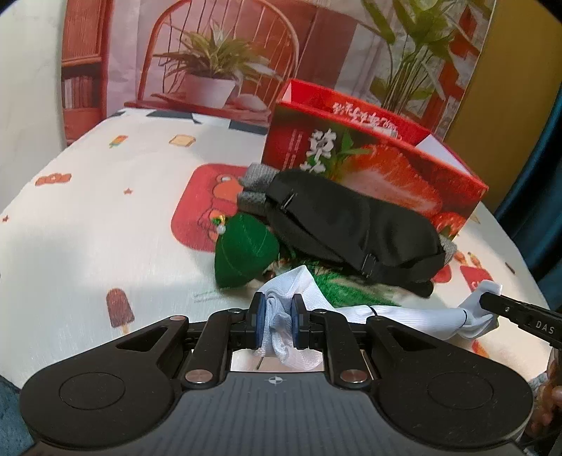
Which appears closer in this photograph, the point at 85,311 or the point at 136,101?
the point at 85,311

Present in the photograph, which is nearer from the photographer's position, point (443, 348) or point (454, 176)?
point (443, 348)

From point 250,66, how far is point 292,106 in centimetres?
44.7

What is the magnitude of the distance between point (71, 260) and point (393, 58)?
2.609 feet

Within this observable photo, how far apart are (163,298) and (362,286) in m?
0.20

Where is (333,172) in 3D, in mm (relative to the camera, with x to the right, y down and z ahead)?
(66, -76, 299)

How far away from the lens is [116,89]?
1.887 ft

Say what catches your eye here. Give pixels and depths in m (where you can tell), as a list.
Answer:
- black sleep mask (351, 228): 0.264 m
- white cloth (403, 314)
- tabletop (87, 218): 0.240 m
- green felt leaf (245, 253): 0.199 m

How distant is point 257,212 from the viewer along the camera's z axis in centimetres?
29.3

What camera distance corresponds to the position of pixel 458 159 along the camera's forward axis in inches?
13.79

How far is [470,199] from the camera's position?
290 mm

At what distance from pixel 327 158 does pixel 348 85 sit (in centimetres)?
47.1

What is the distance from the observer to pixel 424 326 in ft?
0.57

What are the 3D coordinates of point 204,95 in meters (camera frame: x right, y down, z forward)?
(-0.198, -0.384, 0.622)

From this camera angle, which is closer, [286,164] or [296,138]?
[296,138]

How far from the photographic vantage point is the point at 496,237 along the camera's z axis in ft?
1.57

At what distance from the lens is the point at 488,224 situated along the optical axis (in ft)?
1.70

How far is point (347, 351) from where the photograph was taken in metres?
0.07
